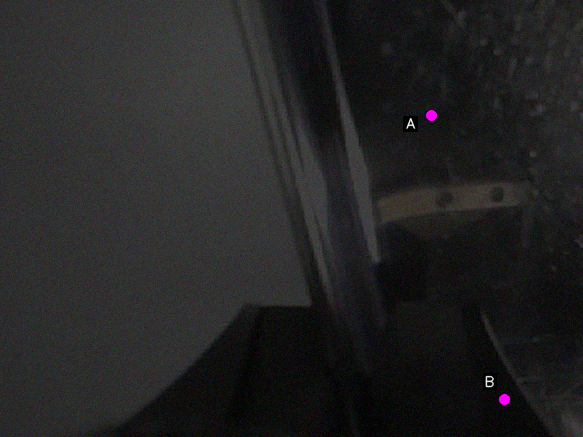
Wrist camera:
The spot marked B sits 9.6 cm from the camera.
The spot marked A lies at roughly 15.2 cm from the camera.
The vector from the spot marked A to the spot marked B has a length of 6.9 cm.
